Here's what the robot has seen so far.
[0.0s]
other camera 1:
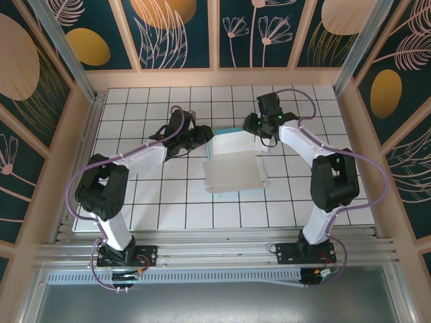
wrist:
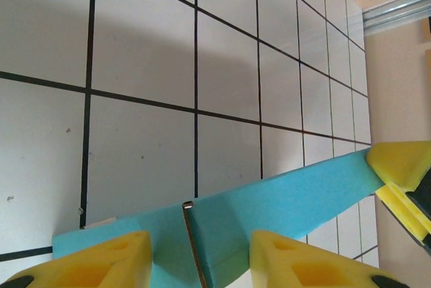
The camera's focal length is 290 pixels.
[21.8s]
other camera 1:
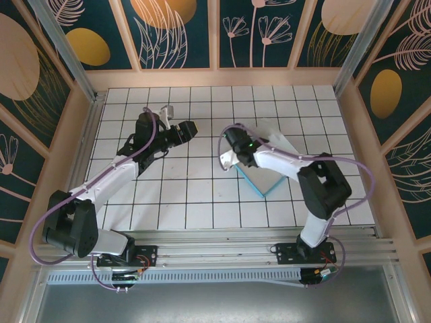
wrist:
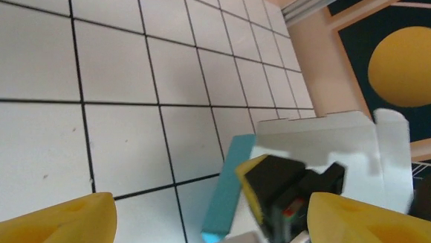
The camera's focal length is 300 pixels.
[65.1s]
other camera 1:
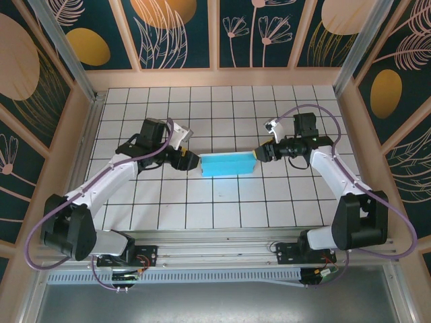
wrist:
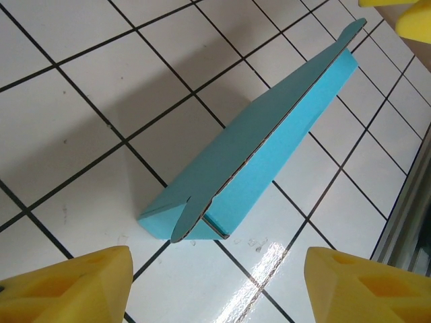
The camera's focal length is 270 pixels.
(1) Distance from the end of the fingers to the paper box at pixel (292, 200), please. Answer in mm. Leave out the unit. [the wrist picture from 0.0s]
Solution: 48
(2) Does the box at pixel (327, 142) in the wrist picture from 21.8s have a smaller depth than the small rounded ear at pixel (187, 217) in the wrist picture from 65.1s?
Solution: No.
